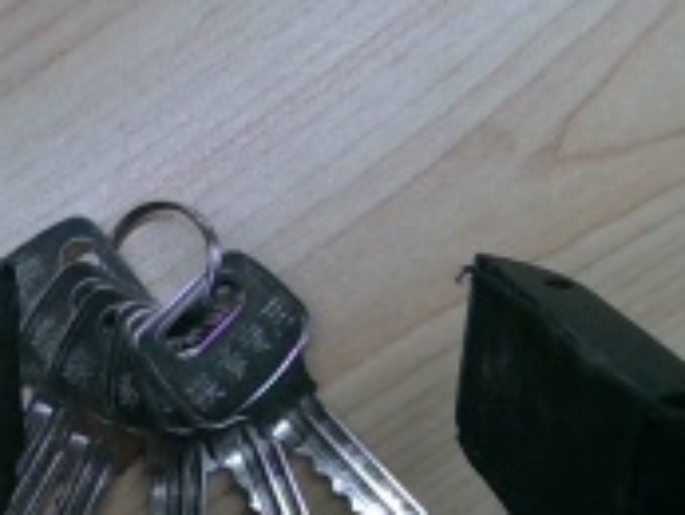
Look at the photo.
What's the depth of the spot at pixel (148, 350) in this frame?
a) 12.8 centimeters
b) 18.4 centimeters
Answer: a) 12.8 centimeters
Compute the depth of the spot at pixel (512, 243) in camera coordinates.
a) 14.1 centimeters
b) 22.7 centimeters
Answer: a) 14.1 centimeters
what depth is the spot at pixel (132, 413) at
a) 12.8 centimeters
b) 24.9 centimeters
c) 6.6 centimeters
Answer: a) 12.8 centimeters
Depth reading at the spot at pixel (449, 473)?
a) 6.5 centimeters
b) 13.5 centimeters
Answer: b) 13.5 centimeters
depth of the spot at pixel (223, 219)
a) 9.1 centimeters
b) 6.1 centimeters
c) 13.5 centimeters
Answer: c) 13.5 centimeters
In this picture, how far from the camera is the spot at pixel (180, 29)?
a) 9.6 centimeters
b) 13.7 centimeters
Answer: b) 13.7 centimeters
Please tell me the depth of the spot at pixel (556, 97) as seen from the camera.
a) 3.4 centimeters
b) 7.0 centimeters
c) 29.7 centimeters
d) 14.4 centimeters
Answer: d) 14.4 centimeters
